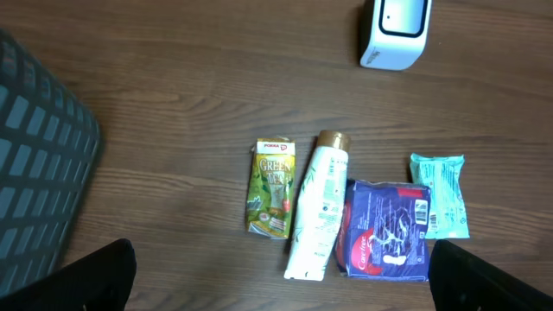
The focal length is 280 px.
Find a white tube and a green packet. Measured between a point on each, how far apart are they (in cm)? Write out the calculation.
White tube: pixel (320, 208), depth ≈ 39.0 cm
Green packet: pixel (273, 165), depth ≈ 37.5 cm
Gap across the image ≈ 8.8 cm
Depth gap = 39.0 - 37.5 = 1.5 cm
Straight-line distance = sqrt(gap across the image^2 + depth gap^2) = sqrt(8.8^2 + 1.5^2) = 8.9 cm
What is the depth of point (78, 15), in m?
0.436
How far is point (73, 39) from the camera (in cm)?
42.8
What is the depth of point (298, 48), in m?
0.469
